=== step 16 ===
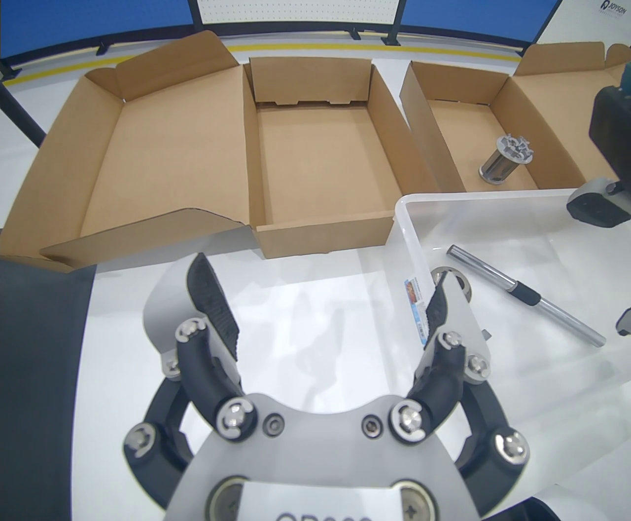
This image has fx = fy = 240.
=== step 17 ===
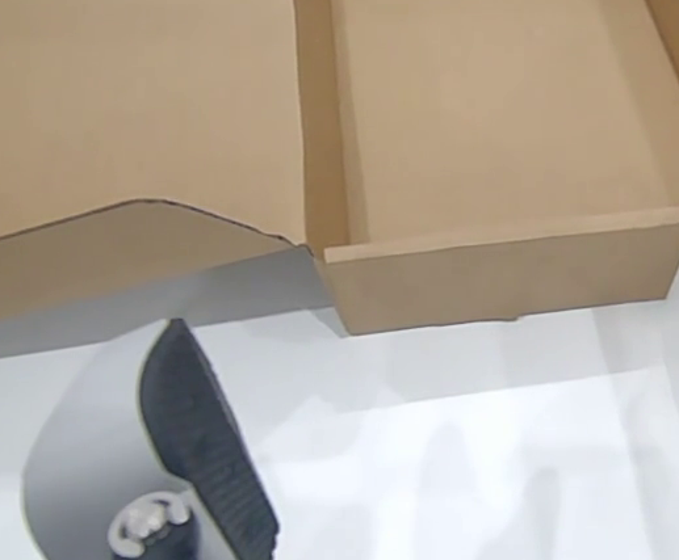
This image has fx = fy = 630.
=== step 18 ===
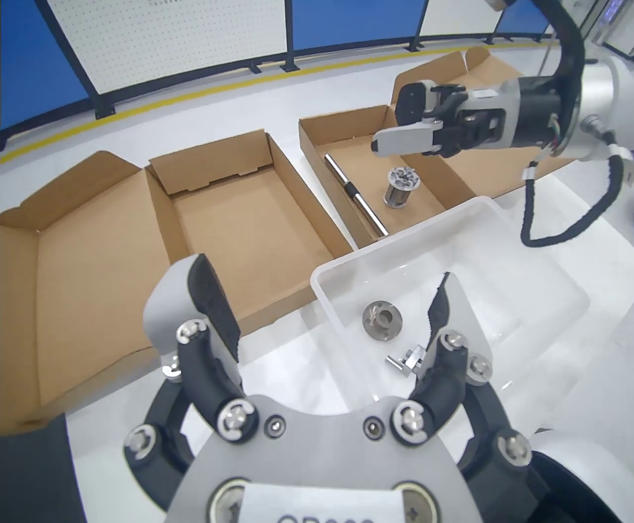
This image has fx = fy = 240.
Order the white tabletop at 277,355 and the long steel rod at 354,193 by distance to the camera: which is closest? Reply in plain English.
Closer: the white tabletop
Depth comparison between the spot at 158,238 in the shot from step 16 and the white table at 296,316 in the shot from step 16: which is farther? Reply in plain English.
The white table at 296,316 in the shot from step 16 is further.
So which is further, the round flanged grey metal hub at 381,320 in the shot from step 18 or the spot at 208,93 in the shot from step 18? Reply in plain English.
The spot at 208,93 in the shot from step 18, it's more distant.
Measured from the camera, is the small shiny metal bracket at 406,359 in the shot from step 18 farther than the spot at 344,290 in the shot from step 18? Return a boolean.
False
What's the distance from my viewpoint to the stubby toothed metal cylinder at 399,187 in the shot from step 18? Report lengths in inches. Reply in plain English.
15.4 inches from the camera.
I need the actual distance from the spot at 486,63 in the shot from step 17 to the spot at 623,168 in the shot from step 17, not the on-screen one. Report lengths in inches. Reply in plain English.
4.0 inches or so.
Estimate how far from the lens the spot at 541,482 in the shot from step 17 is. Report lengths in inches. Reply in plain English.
Estimated at 9.6 inches.
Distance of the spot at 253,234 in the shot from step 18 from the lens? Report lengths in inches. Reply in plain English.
I'd estimate 15.4 inches.
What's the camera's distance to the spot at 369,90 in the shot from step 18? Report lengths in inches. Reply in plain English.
Around 61.2 inches.
